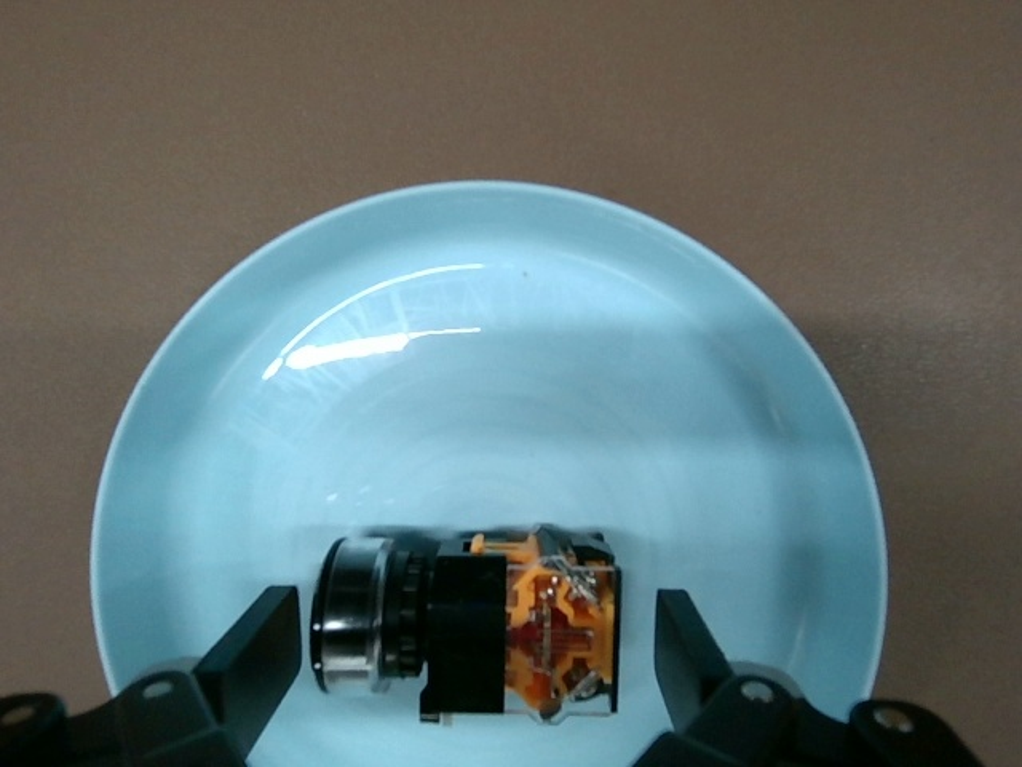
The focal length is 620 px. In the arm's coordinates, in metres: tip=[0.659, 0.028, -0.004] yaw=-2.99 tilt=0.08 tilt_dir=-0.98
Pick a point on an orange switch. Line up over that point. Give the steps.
Orange switch: at (475, 625)
Going straight down, the gripper lands at: (477, 624)
Gap right in the picture ≈ 0.003 m
Gap up in the picture ≈ 0.012 m
Picture right, in the arm's axes = (cos(yaw), sin(yaw)) = (cos(-2.99), sin(-2.99)) = (-0.989, -0.151)
Picture up, in the arm's axes = (-sin(yaw), cos(yaw)) = (0.151, -0.989)
Move = gap right × picture right + gap up × picture up = 0.003 × (-0.989, -0.151) + 0.012 × (0.151, -0.989) = (-0.001, -0.012) m
Goal = tip + move = (0.659, 0.028) + (-0.001, -0.012) = (0.658, 0.016) m
Length of the move = √((-0.001)² + (-0.012)²) = 0.012 m
Already lined up (within 0.02 m)? 0.012 < 0.02, so yes
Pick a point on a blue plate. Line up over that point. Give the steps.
Blue plate: at (478, 302)
Going straight down, the gripper lands at: (477, 624)
Gap right in the picture ≈ 0.003 m
Gap up in the picture ≈ 0.085 m
Picture right, in the arm's axes = (cos(yaw), sin(yaw)) = (cos(-2.99), sin(-2.99)) = (-0.989, -0.151)
Picture up, in the arm's axes = (-sin(yaw), cos(yaw)) = (0.151, -0.989)
Move = gap right × picture right + gap up × picture up = 0.003 × (-0.989, -0.151) + 0.085 × (0.151, -0.989) = (0.010, -0.085) m
Goal = tip + move = (0.659, 0.028) + (0.010, -0.085) = (0.669, -0.057) m
Length of the move = √(0.010² + (-0.085)²) = 0.086 m
Already lined up (within 0.02 m)? 0.086 ≥ 0.02, so no
